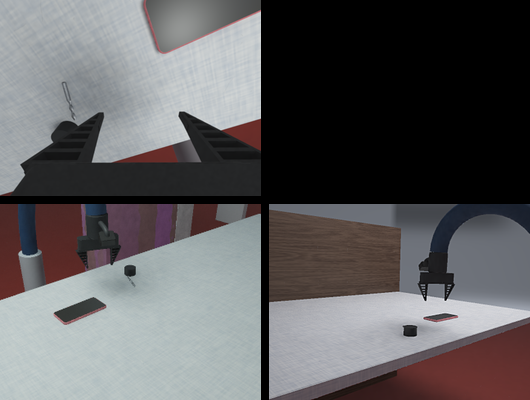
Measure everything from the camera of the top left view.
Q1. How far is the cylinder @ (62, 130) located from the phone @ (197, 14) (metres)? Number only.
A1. 0.26

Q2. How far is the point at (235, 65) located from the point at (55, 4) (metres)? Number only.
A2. 0.26

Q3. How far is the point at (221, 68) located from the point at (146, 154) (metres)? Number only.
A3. 1.16

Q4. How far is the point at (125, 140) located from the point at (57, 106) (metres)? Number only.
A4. 0.14

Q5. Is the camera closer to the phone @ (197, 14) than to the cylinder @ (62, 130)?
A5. yep

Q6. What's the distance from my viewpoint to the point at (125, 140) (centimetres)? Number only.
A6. 26

